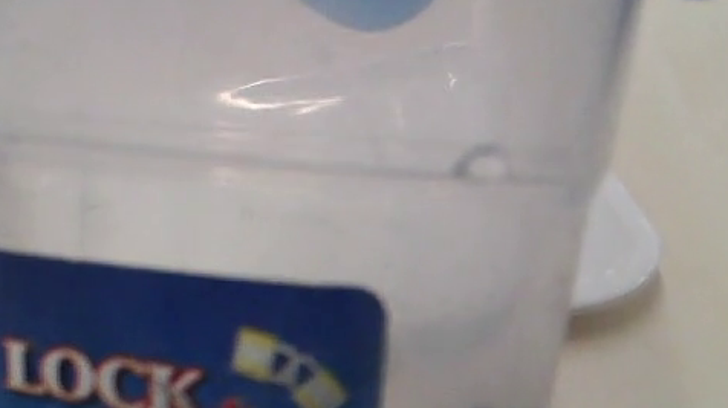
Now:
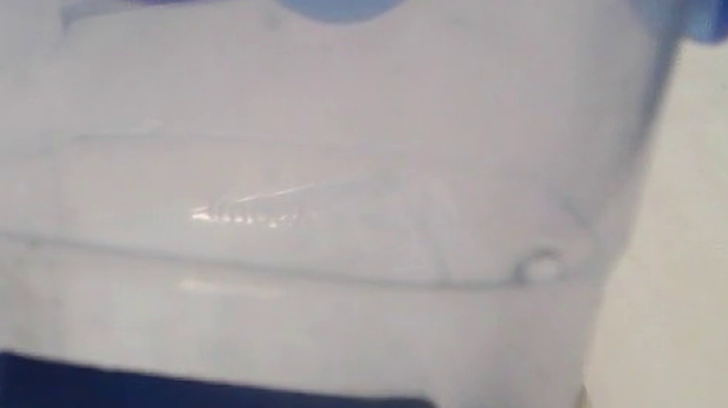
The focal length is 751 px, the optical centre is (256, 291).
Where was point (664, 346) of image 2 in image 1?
out of view
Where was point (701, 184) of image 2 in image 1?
out of view
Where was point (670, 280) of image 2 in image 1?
out of view
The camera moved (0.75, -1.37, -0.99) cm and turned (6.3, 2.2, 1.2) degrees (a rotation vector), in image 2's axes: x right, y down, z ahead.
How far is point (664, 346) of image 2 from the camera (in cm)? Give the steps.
Match in image 1: out of view, so can't triangulate
Estimated depth: about 26.3 cm
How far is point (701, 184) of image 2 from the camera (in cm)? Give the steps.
Match in image 1: out of view, so can't triangulate
Estimated depth: about 34.3 cm
